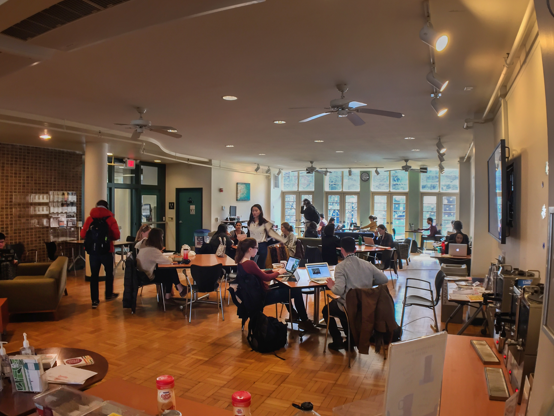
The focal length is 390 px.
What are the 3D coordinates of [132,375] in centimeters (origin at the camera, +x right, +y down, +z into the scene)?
(-142, 165, 390)

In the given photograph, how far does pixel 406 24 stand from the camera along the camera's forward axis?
9.81ft

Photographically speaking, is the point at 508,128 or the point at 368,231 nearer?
the point at 508,128

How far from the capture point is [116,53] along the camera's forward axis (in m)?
3.69

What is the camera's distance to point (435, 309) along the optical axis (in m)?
5.84

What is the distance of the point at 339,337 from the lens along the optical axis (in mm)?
4655

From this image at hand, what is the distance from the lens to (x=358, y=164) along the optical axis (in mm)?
14001

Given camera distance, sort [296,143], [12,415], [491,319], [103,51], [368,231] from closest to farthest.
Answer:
1. [12,415]
2. [103,51]
3. [491,319]
4. [296,143]
5. [368,231]

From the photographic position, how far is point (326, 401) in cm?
331

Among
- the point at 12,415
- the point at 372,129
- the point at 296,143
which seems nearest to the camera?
the point at 12,415

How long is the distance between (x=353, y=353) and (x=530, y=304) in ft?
9.66

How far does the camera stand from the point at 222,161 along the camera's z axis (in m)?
13.1

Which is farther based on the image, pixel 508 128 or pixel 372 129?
pixel 372 129

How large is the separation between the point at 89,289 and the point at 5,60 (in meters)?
5.75

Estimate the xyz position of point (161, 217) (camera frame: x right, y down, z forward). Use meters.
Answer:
(-3.84, 0.31, 13.23)

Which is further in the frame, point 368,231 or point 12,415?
point 368,231

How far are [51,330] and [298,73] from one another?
4.59m

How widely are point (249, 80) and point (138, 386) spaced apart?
11.0 ft

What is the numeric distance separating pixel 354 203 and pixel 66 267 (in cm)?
1194

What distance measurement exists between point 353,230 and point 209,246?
719 centimetres

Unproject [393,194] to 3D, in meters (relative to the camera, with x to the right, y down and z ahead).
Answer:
(4.76, -0.56, 15.98)

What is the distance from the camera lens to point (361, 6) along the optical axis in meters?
2.72

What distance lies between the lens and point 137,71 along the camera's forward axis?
4.19m
